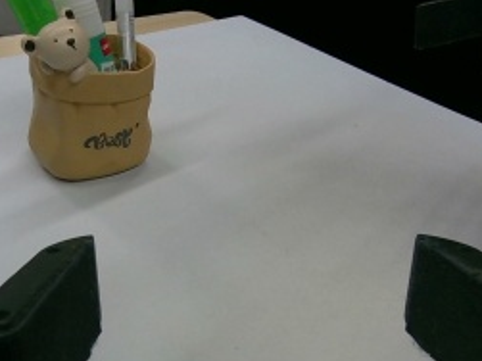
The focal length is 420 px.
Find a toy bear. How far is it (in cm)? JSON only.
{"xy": [58, 47], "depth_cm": 22.1}
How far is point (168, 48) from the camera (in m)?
0.50
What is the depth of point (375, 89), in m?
0.51
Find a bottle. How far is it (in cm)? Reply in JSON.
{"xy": [102, 58], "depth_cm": 26.8}
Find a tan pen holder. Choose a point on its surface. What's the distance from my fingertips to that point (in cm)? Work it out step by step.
Where the fingertips would meet: at (258, 252), depth ≈ 11.2 cm
Tan pen holder: at (89, 127), depth ≈ 25.9 cm
Forward = object depth - fingertip depth = 25.9 - 11.2 = 14.7 cm
Right of the fingertips ≈ -9.1 cm
Down from the fingertips ≈ -6.9 cm
Total distance = sqrt(forward^2 + right^2 + down^2) = sqrt(14.7^2 + (-9.1)^2 + (-6.9)^2) = 18.6 cm
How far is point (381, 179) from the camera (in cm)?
36.0
